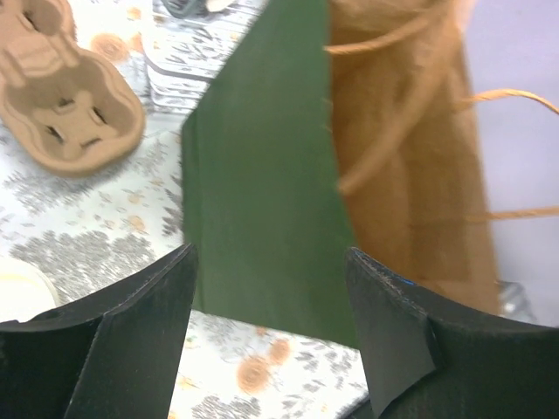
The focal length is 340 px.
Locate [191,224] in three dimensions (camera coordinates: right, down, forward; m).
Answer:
(-0.084, 0.013, 0.356)

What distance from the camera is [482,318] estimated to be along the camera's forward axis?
0.237 ft

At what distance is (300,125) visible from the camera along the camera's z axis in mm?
176

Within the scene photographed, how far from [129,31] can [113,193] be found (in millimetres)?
196

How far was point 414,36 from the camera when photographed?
0.221 m

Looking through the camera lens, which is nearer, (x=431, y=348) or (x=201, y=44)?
(x=431, y=348)

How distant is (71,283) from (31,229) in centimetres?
6.4

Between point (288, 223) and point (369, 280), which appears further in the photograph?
point (288, 223)

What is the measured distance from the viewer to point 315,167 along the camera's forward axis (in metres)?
0.168

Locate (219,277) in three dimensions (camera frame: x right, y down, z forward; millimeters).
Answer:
(-44, 53, 283)

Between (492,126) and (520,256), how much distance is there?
0.244 meters

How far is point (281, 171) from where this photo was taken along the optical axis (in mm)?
193

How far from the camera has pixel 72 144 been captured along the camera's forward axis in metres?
0.329

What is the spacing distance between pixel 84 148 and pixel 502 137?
635mm

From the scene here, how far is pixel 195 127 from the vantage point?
1.105 feet

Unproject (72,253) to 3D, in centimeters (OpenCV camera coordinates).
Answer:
(-20.0, 4.1, 34.0)

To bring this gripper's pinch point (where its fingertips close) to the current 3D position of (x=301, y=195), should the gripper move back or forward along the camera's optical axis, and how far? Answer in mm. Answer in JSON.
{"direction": "forward", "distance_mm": 30}

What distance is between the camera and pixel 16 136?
0.916ft

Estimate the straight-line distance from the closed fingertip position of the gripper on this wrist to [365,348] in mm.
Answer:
56

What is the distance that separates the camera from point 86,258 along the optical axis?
0.345 meters

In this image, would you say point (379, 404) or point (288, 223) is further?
point (288, 223)

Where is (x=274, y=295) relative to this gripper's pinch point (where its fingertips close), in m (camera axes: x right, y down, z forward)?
(0.003, 0.033, 0.062)

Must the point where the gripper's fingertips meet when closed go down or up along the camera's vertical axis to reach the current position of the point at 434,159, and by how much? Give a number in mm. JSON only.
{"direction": "up", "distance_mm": 53}

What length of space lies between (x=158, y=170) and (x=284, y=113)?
24.5 centimetres

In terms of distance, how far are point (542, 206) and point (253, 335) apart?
52.5cm

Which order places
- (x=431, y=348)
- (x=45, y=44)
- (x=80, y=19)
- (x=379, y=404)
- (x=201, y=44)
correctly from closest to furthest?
(x=431, y=348), (x=379, y=404), (x=45, y=44), (x=80, y=19), (x=201, y=44)

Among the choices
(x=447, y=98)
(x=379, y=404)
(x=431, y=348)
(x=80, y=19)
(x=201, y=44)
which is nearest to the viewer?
(x=431, y=348)
